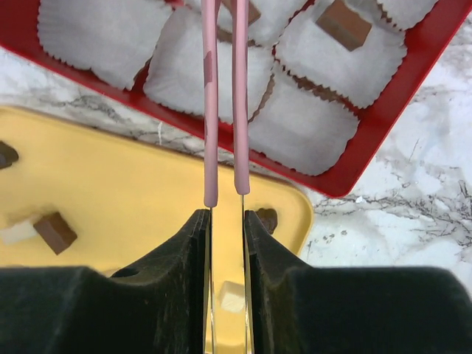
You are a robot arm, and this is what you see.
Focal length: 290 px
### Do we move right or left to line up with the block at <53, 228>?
Left.

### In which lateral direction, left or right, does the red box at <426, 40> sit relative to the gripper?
Right.

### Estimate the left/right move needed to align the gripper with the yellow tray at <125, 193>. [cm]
Left: 9.9 cm.

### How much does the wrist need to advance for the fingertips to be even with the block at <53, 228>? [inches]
Around 2.1 in.

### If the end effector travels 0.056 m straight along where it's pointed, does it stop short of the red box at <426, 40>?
Yes.

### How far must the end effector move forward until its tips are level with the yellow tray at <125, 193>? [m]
Around 0.082 m.

